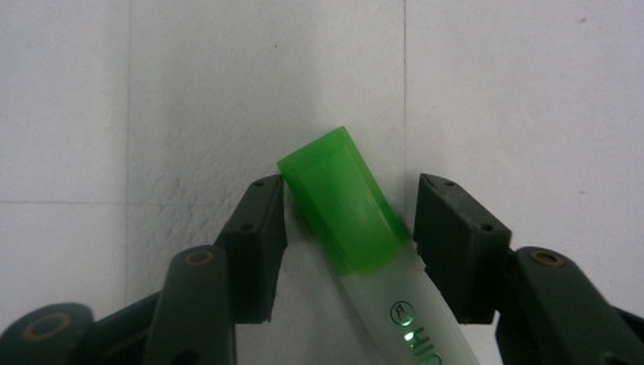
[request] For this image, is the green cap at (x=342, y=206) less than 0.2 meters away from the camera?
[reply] Yep.
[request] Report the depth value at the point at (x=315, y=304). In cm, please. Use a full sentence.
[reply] Along the camera's viewing axis, the point at (x=315, y=304) is 11.2 centimeters out.
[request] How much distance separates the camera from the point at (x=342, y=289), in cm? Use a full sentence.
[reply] Along the camera's viewing axis, the point at (x=342, y=289) is 11.2 centimeters out.
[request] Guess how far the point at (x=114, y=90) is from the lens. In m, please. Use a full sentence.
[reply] The point at (x=114, y=90) is at a depth of 0.110 meters.
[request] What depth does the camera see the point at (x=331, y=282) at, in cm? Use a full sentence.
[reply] The point at (x=331, y=282) has a depth from the camera of 11.1 centimeters.
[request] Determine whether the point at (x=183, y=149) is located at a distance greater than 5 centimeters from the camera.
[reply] Yep.
